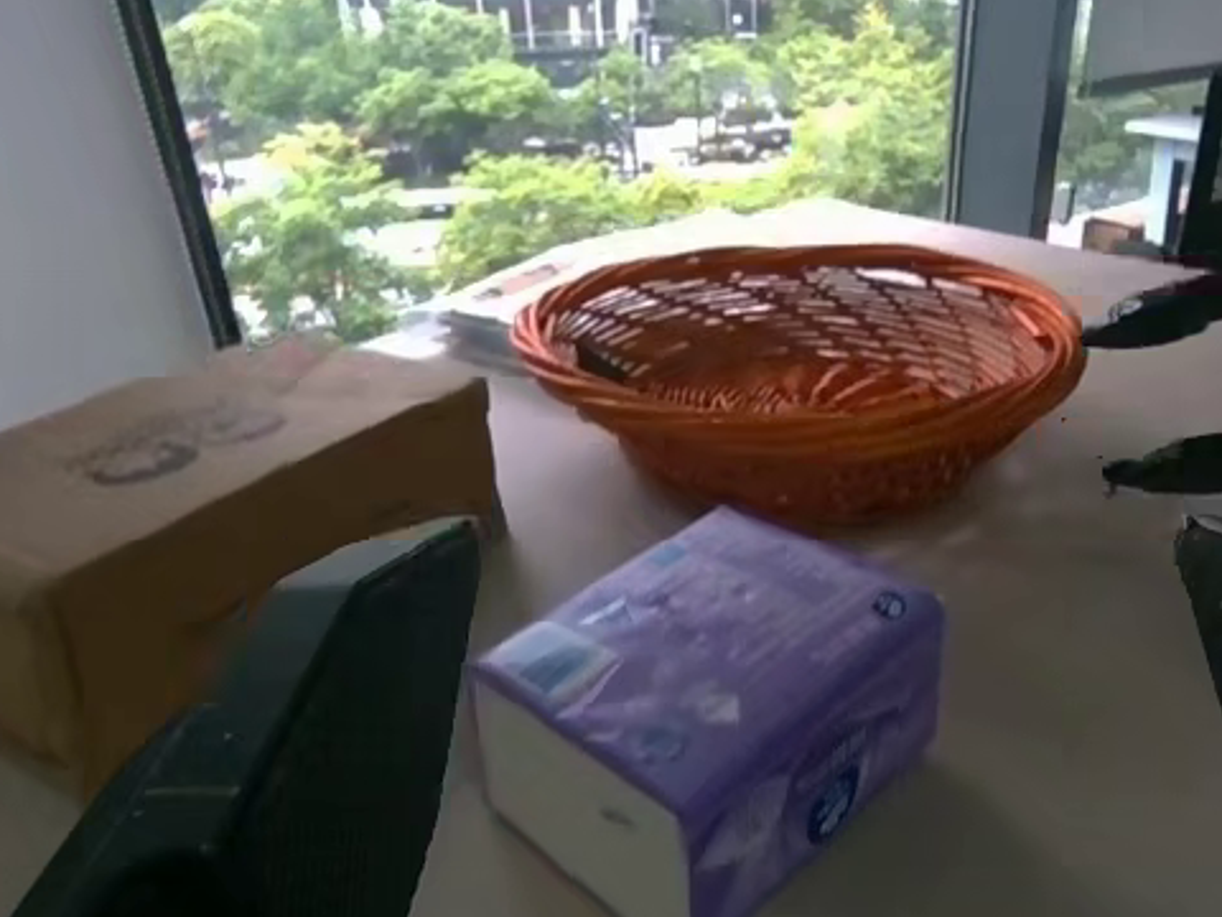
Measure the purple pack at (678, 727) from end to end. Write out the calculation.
Physical span ~ 12.4 cm
Edges: (547, 852), (856, 560)
Span in pixels = sqrt((856 - 547)**2 + (852 - 560)**2) = 425 px
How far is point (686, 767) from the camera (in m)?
0.241
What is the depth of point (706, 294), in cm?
58.6
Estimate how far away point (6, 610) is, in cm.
29.7
